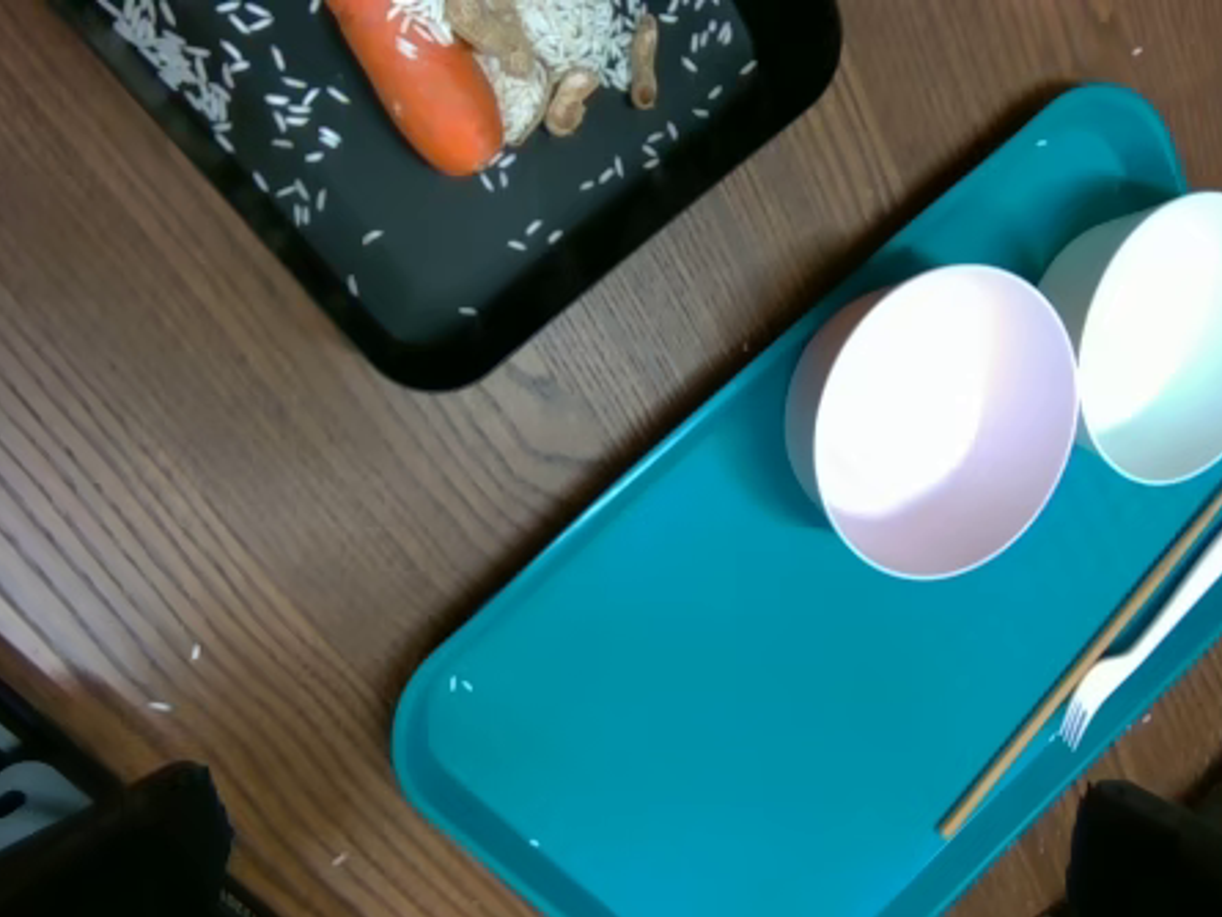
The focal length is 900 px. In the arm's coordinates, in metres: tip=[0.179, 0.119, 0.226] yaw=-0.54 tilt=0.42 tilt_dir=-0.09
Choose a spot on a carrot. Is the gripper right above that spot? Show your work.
Carrot: at (437, 97)
Spot straight below the gripper: (391, 415)
Offset right in the image ≈ 0.015 m
Offset up in the image ≈ 0.099 m
Image right, in the arm's axes = (cos(yaw), sin(yaw)) = (cos(-0.54), sin(-0.54)) = (0.858, -0.514)
Image up, in the arm's axes = (-sin(yaw), cos(yaw)) = (0.514, 0.858)
Move = offset right · image right + offset up · image up = 0.015 · (0.858, -0.514) + 0.099 · (0.514, 0.858) = (0.064, 0.077) m
Goal = tip + move = (0.179, 0.119) + (0.064, 0.077) = (0.243, 0.196) m
Distance to move = √(0.064² + 0.077²) = 0.100 m
Lined up (within 0.02 m)? 0.100 ≥ 0.02, so no
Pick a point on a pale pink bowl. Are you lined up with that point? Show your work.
Pale pink bowl: at (932, 393)
Spot straight below the gripper: (391, 415)
Offset right in the image ≈ 0.214 m
Offset up in the image ≈ 0.000 m
Image right, in the arm's axes = (cos(yaw), sin(yaw)) = (cos(-0.54), sin(-0.54)) = (0.858, -0.514)
Image up, in the arm's axes = (-sin(yaw), cos(yaw)) = (0.514, 0.858)
Move = offset right · image right + offset up · image up = 0.214 · (0.858, -0.514) + 0.000 · (0.514, 0.858) = (0.184, -0.110) m
Goal = tip + move = (0.179, 0.119) + (0.184, -0.110) = (0.363, 0.009) m
Distance to move = √(0.184² + (-0.110)²) = 0.214 m
Lined up (within 0.02 m)? 0.214 ≥ 0.02, so no
